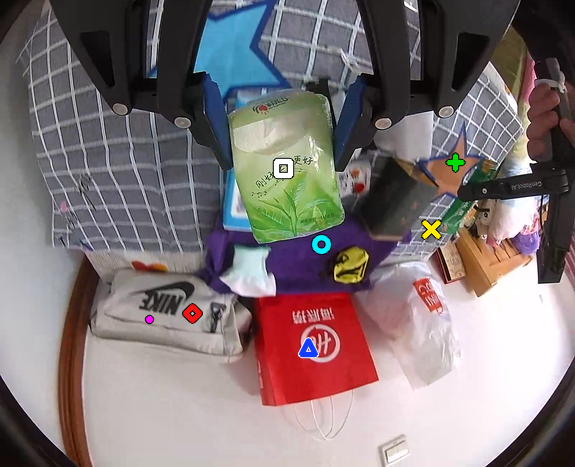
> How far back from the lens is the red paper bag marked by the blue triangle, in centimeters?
39.0 cm
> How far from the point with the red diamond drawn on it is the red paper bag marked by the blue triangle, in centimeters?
23.8 cm
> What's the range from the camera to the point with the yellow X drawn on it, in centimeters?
45.0 cm
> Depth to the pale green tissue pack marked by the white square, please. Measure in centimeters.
10.8 cm
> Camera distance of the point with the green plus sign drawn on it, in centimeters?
31.4 cm
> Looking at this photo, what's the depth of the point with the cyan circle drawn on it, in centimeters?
41.1 cm
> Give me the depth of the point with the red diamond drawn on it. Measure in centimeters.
37.8 cm
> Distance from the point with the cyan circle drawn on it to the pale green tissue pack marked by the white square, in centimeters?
32.0 cm
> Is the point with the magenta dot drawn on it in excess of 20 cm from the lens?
yes
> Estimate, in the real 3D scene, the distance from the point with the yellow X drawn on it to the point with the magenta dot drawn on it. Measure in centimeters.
65.1 cm
